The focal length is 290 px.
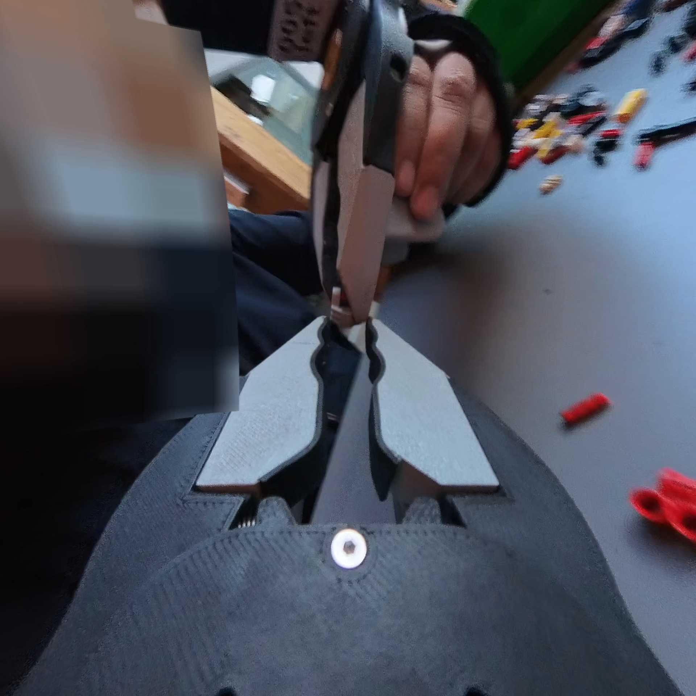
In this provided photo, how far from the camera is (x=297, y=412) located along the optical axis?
81 millimetres

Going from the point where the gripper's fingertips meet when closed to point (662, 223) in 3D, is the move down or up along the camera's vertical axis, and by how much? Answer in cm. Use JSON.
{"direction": "up", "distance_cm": 3.9}

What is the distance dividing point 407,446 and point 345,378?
26.9cm

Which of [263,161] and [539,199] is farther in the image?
[263,161]

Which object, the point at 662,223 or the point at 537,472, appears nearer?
the point at 537,472

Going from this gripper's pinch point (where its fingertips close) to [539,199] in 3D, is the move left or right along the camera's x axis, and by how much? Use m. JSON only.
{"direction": "right", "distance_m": 0.135}

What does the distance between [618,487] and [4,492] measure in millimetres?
345

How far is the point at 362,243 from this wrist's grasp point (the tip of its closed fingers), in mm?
41

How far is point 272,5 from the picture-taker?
0.455 feet

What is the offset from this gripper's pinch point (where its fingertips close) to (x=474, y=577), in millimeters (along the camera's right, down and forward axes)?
(21, 51, -106)

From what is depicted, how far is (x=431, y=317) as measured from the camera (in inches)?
9.60

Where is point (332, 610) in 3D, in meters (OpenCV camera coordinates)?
(-0.002, 0.039, 0.043)

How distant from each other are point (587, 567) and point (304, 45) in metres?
0.242

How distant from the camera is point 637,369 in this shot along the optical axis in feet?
0.342

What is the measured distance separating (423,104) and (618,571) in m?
0.188

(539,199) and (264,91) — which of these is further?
(264,91)

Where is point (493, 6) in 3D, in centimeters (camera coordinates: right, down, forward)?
(14.5, -34.1, 29.2)

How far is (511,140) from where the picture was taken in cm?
16.2

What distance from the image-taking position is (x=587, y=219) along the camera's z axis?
0.524ft

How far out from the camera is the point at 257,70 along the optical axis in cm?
391.4

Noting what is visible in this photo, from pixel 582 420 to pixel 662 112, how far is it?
0.178m

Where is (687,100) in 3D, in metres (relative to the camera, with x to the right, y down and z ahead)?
(0.169, -0.123, 0.146)

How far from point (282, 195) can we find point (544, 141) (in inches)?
32.69

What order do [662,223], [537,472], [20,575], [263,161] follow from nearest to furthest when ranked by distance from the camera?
[537,472] → [662,223] → [20,575] → [263,161]

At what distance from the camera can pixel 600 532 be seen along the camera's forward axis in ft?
0.297

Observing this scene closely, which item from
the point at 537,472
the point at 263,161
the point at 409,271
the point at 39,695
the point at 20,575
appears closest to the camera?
the point at 39,695

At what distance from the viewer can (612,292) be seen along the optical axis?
0.127 metres
